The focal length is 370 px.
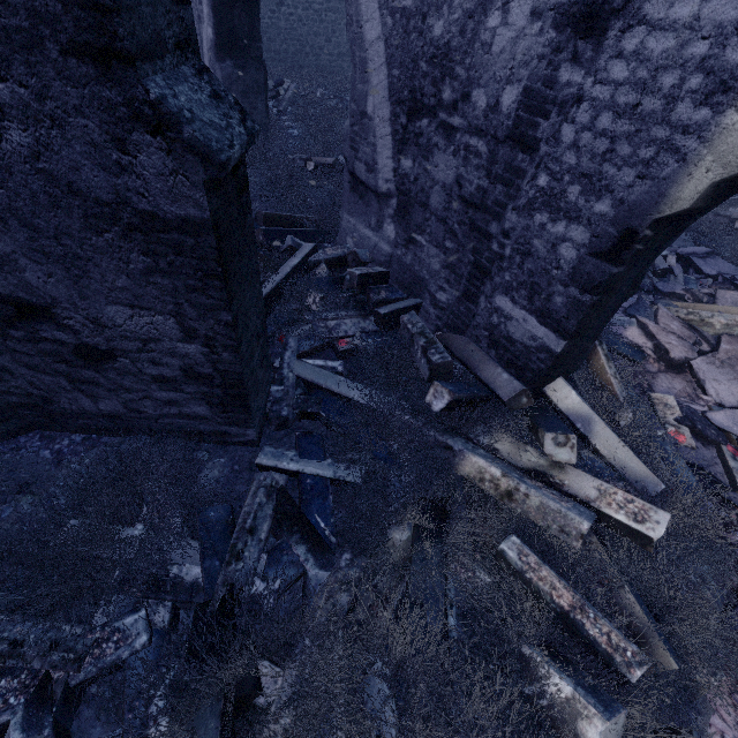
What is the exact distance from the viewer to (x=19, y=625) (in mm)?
1913

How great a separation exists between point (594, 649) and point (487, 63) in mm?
3799

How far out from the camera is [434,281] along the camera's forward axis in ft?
12.7

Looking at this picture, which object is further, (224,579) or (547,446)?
(547,446)

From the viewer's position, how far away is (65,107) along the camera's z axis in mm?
1373

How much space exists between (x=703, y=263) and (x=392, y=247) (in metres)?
5.94

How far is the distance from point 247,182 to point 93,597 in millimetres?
2471

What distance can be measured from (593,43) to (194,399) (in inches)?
129

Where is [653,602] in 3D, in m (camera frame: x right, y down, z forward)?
(1.81, 1.49, 2.35)

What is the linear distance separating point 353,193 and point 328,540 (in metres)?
3.89

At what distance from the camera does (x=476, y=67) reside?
8.91 feet

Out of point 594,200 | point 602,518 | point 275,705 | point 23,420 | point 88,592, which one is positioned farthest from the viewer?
point 23,420

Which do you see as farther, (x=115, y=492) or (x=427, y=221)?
(x=427, y=221)

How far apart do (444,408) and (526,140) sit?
202 centimetres

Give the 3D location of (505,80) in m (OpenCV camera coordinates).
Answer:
(0.95, -2.00, 2.56)

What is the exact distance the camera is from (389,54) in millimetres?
3291

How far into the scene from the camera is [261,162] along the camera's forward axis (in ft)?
23.1

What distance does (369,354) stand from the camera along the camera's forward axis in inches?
143

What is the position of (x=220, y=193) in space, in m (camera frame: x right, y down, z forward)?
(-0.71, -0.84, 1.76)

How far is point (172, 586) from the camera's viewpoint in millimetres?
2135

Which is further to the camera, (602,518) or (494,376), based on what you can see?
(494,376)

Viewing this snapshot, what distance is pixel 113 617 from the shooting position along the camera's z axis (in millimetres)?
1942

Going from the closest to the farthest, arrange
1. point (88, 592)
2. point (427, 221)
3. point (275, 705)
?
point (275, 705), point (88, 592), point (427, 221)
